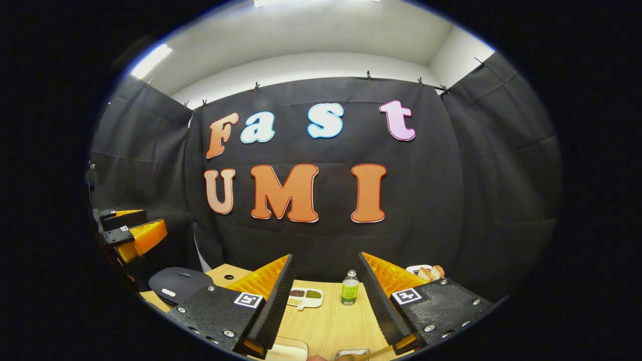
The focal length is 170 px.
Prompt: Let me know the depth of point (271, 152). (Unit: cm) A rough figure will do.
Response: 85 cm

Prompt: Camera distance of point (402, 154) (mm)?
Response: 753 mm

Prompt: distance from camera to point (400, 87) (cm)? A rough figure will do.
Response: 78 cm

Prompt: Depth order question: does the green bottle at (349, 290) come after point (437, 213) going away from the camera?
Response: No

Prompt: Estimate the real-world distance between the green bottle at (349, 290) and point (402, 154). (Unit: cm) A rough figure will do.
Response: 75 cm

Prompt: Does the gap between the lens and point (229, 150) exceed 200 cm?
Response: No

